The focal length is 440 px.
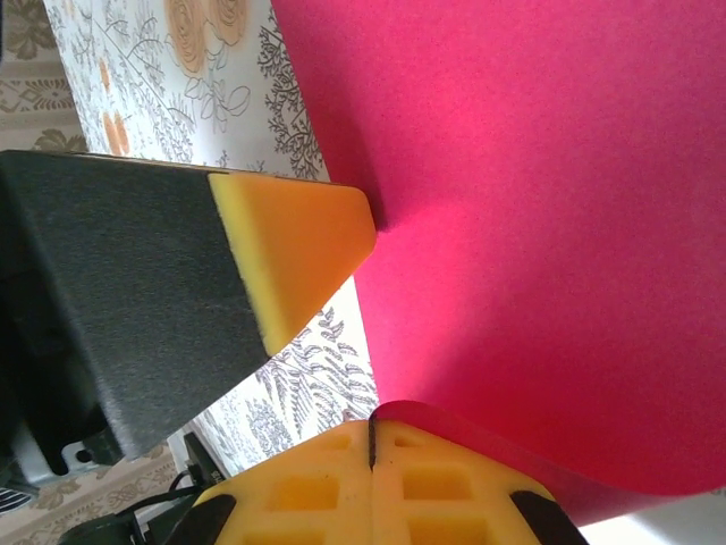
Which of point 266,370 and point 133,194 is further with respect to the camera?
point 266,370

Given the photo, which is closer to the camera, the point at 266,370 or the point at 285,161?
the point at 285,161

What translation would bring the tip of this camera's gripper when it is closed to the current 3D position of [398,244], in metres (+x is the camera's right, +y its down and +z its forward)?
(0.007, -0.042, 0.014)

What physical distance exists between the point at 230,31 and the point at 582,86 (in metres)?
0.120

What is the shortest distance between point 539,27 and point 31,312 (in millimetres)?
98

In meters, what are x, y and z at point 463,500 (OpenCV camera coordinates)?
(0.014, 0.034, 0.065)

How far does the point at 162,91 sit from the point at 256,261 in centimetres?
17.9

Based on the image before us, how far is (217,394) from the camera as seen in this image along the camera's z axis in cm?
8.2

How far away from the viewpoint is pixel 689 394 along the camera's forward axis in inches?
2.57

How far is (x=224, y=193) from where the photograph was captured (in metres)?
0.075

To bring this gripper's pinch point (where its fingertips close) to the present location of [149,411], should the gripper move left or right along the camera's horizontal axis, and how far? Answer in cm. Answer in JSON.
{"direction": "left", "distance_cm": 4.1}

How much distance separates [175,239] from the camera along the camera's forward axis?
0.246 ft

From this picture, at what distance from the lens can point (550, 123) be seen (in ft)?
0.228

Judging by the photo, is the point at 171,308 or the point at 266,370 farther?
the point at 266,370

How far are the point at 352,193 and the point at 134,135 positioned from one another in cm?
24.7

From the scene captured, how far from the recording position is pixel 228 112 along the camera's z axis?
0.162m

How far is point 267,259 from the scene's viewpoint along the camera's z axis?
0.261 feet

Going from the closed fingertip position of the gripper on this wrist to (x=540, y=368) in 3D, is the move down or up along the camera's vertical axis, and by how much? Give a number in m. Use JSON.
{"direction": "up", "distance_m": 0.017}

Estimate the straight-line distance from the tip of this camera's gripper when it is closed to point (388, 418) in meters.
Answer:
0.006

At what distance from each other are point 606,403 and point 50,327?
0.100 meters

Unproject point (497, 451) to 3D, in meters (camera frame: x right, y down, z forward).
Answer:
(0.024, 0.033, 0.080)

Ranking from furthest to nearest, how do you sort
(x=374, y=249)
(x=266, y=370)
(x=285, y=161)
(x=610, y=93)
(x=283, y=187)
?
(x=266, y=370), (x=285, y=161), (x=374, y=249), (x=283, y=187), (x=610, y=93)

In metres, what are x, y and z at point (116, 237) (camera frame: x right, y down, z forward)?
(-0.041, -0.006, 0.073)

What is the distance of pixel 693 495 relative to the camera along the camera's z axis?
69mm

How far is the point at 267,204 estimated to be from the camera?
80 millimetres

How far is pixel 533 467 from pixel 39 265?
3.75 inches

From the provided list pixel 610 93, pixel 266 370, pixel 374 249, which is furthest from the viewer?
pixel 266 370
